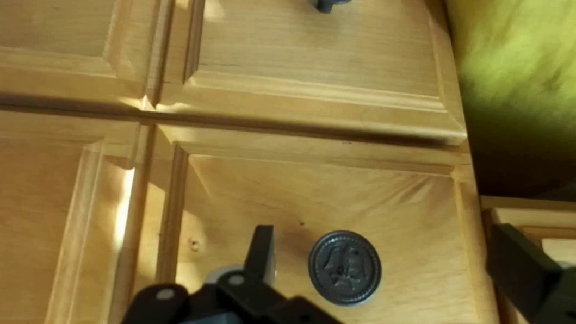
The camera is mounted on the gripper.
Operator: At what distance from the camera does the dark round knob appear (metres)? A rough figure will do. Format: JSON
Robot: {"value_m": 0.16}
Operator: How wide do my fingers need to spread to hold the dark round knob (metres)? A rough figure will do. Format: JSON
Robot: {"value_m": 0.03}
